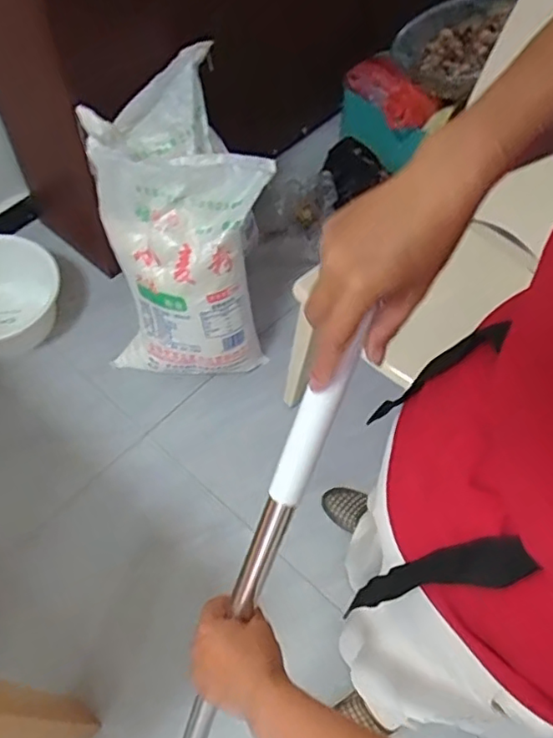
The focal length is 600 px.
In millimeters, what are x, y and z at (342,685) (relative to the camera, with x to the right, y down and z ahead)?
(144, 682, 1225)

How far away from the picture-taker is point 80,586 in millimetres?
1270

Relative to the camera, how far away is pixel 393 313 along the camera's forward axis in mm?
416

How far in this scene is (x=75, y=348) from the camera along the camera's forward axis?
5.554 feet

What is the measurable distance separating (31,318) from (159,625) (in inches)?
37.61

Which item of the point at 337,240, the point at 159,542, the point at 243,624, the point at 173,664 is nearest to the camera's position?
the point at 337,240

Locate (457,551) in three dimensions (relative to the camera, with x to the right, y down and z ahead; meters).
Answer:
(0.113, 0.114, 0.369)

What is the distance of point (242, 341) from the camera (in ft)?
4.993

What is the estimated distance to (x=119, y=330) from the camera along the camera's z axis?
172.9cm

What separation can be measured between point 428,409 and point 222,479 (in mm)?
1082

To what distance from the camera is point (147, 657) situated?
3.931 feet

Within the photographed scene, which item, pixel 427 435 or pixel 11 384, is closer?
pixel 427 435

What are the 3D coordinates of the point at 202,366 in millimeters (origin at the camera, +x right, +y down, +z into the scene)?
(-195, -3, 1560)

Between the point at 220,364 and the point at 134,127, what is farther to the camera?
the point at 220,364

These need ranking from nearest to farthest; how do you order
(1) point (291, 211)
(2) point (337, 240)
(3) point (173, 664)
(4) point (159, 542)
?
(2) point (337, 240), (3) point (173, 664), (4) point (159, 542), (1) point (291, 211)

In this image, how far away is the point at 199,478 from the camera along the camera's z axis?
4.824ft

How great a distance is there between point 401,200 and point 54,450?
132.7 centimetres

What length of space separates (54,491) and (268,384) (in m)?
0.612

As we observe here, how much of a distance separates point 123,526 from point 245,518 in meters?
0.299

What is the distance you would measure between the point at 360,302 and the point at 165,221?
1.037m

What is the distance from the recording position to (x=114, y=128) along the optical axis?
4.498 feet

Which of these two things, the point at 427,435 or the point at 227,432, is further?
the point at 227,432

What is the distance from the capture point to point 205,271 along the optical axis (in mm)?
1352
